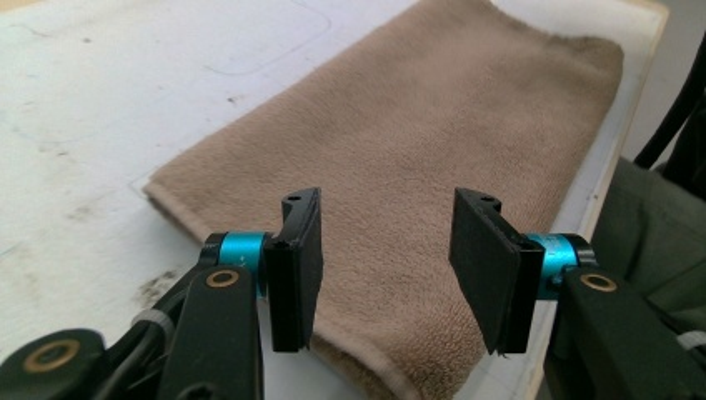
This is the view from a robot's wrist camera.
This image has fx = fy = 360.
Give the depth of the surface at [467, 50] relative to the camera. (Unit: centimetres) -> 34.3 cm
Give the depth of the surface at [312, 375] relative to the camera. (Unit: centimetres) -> 16.2 cm
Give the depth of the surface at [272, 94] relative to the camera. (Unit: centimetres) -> 28.6 cm
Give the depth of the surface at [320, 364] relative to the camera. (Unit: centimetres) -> 16.6 cm
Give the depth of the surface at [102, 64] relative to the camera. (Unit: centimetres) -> 29.2 cm
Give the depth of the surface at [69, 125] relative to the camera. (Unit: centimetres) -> 24.6 cm
